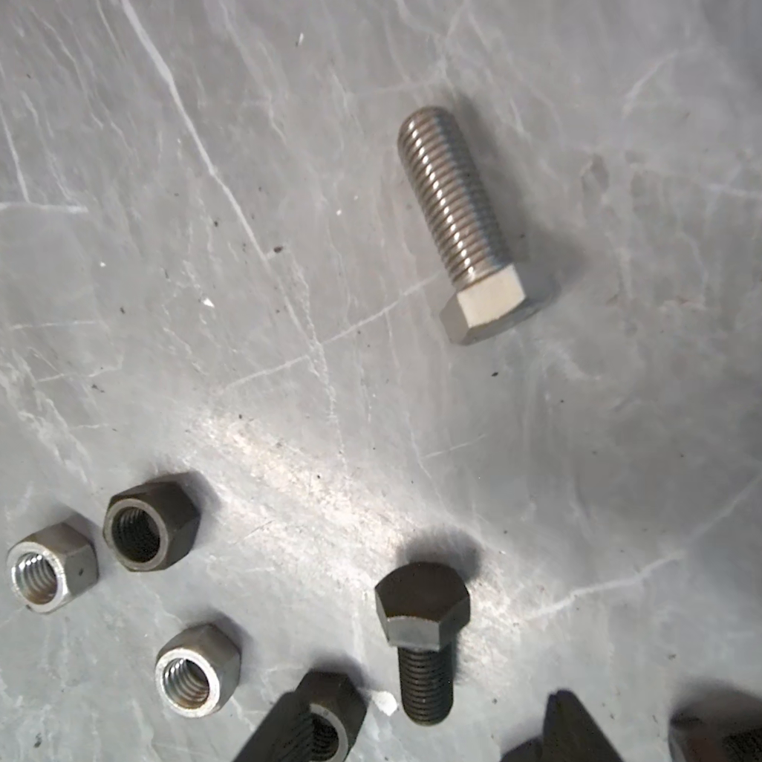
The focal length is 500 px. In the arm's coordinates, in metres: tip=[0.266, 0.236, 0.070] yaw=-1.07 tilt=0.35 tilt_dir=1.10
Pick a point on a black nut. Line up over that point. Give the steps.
Black nut: pixel (153, 515)
Where the gripper would land: (450, 612)
Offset right in the picture: about -0.090 m
Offset up in the picture: about 0.017 m
Picture right, in the arm's axes = (cos(yaw), sin(yaw)) = (cos(-1.07), sin(-1.07)) = (0.480, -0.877)
Picture up, in the arm's axes = (-sin(yaw), cos(yaw)) = (0.877, 0.480)
Move = offset right * picture right + offset up * picture up = -0.090 * (0.480, -0.877) + 0.017 * (0.877, 0.480) = (-0.028, 0.087) m
New position = tip + move = (0.266, 0.236) + (-0.028, 0.087) = (0.238, 0.323) m
Length of the move = sqrt((-0.028)^2 + 0.087^2) = 0.091 m
Lined up before moving (within 0.02 m)? 0.091 >= 0.02, so no
